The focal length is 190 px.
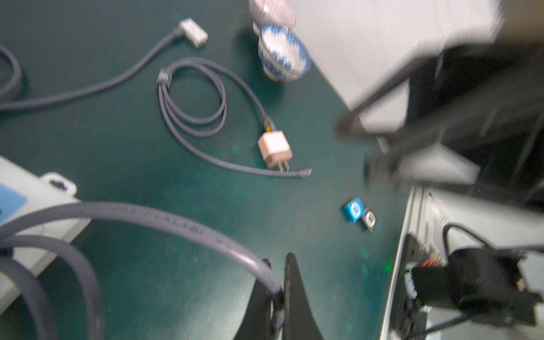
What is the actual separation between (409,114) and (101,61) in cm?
33.9

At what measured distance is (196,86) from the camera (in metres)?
0.30

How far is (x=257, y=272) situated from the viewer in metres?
0.06

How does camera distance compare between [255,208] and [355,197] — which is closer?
[255,208]

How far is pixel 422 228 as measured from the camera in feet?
1.53

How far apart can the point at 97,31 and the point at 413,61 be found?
0.36m

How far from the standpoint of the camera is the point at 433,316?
340mm

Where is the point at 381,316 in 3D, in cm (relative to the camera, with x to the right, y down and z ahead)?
(18.0, 22.8, 30.3)

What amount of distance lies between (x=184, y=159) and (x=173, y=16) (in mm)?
261

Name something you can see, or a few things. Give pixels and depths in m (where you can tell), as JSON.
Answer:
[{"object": "pale pink wall charger", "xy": [275, 149], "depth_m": 0.293}, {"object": "thick grey charging cable", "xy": [177, 223]}]

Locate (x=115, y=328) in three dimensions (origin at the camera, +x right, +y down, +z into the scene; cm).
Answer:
(-12.7, 12.8, 15.8)

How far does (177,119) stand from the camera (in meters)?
0.26

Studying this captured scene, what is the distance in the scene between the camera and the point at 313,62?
0.54m

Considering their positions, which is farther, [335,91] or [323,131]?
[335,91]

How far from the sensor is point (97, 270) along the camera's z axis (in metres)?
0.17

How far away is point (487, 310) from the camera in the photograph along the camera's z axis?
25.3 centimetres

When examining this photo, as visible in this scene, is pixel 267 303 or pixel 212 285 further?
pixel 212 285

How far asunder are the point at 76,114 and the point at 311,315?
27.9cm
